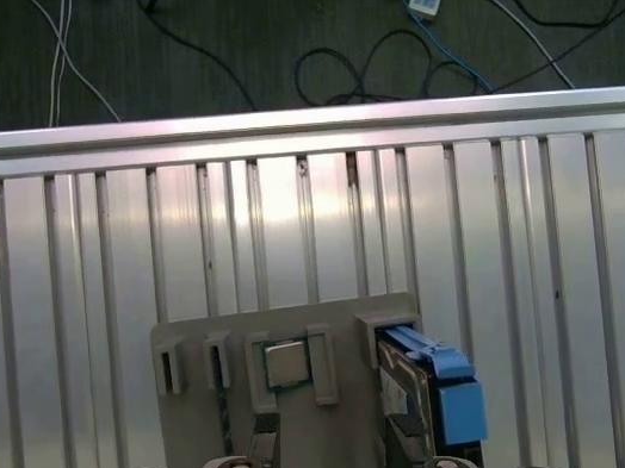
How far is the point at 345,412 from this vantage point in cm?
36.1

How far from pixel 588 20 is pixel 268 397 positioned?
1.425 metres

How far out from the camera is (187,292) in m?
0.371

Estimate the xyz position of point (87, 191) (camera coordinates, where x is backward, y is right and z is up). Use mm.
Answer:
(-371, -178, 34)

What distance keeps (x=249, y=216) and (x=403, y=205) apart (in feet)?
0.410

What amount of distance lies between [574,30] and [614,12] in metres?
0.127

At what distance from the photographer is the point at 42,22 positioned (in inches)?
48.00

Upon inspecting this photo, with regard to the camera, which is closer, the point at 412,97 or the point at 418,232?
the point at 418,232

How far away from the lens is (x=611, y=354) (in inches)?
15.29

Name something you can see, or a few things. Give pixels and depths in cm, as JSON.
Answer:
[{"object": "grey holder", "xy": [195, 438], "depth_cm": 35.4}, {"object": "processor chip", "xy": [285, 364], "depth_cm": 35.3}, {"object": "disk", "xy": [438, 391], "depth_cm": 21.7}]

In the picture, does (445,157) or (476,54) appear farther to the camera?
(476,54)

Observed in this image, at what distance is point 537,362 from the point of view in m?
0.383

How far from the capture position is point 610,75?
130.3 cm

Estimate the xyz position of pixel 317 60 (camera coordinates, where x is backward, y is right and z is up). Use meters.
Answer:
(-1.247, 0.014, 0.452)

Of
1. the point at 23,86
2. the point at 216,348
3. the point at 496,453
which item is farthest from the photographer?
the point at 23,86

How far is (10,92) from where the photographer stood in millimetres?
1204

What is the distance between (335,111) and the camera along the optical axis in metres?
0.384

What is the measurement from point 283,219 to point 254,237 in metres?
0.027
